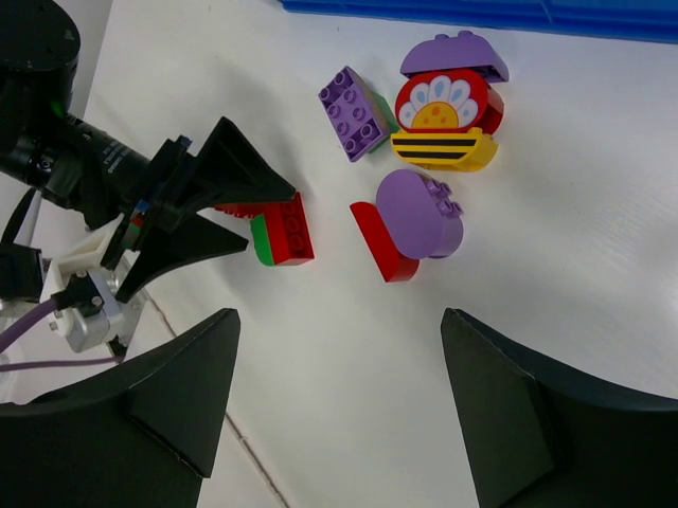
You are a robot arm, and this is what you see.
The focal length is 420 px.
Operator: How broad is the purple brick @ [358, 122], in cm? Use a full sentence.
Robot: The physical width of the purple brick @ [358, 122] comes out to 3.5 cm.
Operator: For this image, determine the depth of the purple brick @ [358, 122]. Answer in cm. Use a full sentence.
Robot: Looking through the camera, the purple brick @ [358, 122] is about 29.1 cm away.
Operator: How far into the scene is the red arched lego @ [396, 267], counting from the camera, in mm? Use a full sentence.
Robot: From where the picture was taken, the red arched lego @ [396, 267] is about 282 mm away.
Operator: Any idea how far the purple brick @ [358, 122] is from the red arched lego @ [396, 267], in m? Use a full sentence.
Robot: A straight line from the purple brick @ [358, 122] to the red arched lego @ [396, 267] would be 0.105 m long.
